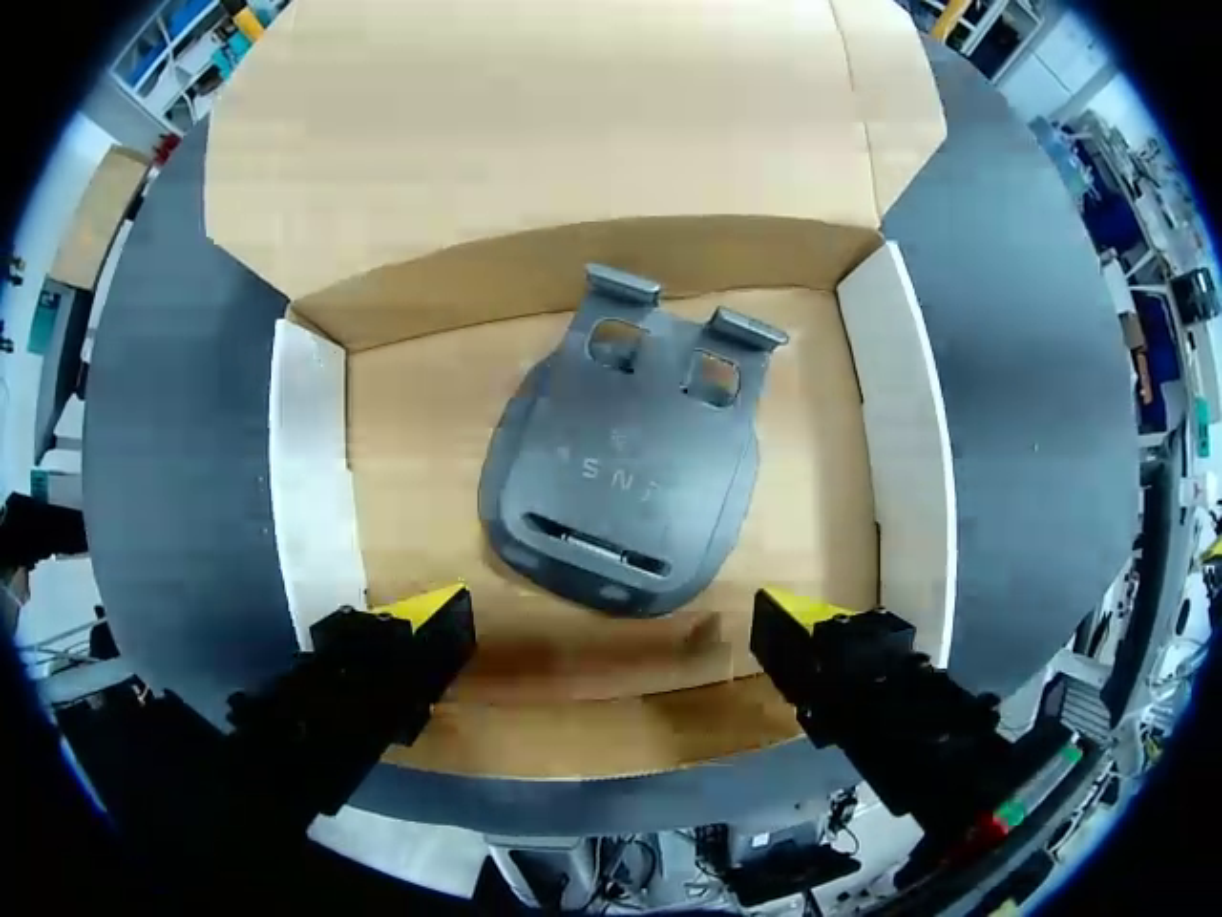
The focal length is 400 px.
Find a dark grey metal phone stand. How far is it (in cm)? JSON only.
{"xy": [623, 480], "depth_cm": 10.2}
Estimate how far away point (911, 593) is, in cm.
9.7
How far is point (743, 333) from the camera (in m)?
0.098
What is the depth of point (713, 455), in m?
0.103
